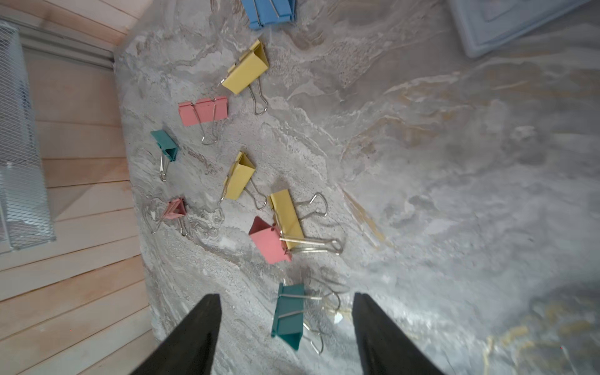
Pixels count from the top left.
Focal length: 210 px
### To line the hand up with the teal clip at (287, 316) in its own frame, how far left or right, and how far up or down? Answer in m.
You'd move 0.001 metres left and 0.083 metres down.

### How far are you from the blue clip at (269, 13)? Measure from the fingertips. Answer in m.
0.211 metres away.

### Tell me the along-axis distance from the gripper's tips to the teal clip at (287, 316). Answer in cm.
4.9 centimetres.

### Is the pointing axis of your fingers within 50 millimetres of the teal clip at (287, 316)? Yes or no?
No

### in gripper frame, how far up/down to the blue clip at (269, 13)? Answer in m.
Go 0.131 metres up.

